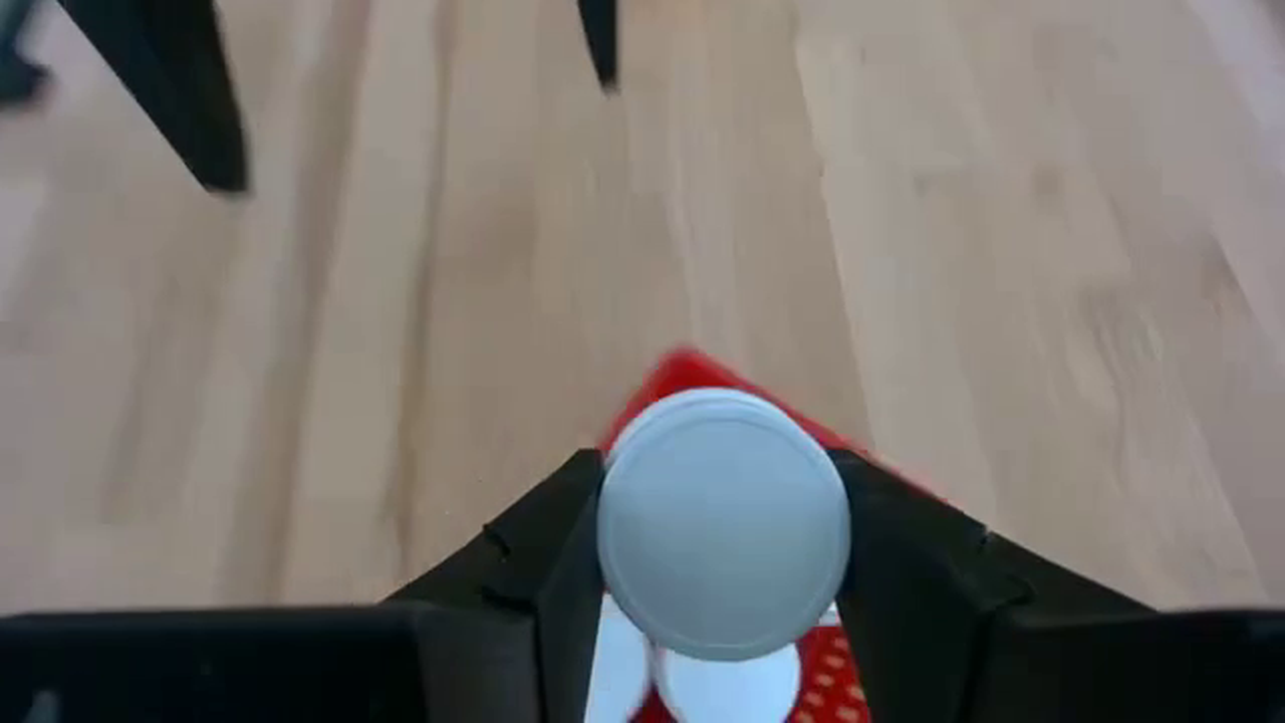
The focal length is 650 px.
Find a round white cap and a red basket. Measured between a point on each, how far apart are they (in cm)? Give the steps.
Round white cap: pixel (725, 501), depth ≈ 9.0 cm
Red basket: pixel (828, 671), depth ≈ 17.3 cm
Offset across the image ≈ 7.3 cm
Depth offset = 17.3 − 9.0 = 8.3 cm
Total distance = √(offset across the image² + depth offset²) = √(7.3² + 8.3²) = 11.1 cm
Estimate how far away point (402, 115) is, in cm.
33.8
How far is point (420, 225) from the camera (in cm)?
31.0
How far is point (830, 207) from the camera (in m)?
0.316
